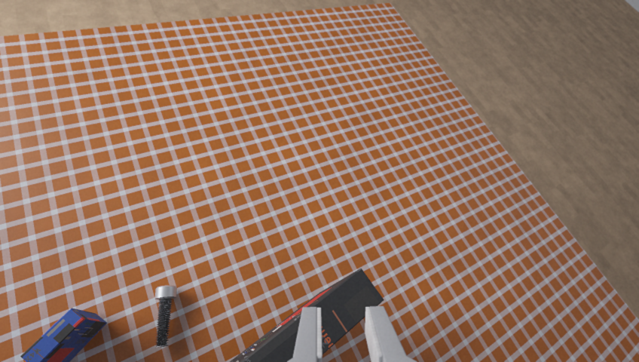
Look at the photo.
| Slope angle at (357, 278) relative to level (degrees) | 1° |
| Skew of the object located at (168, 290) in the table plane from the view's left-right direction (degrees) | 83° |
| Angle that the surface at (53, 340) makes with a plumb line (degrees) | 90° |
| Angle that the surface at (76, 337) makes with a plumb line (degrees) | 0° |
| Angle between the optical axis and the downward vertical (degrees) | 31° |
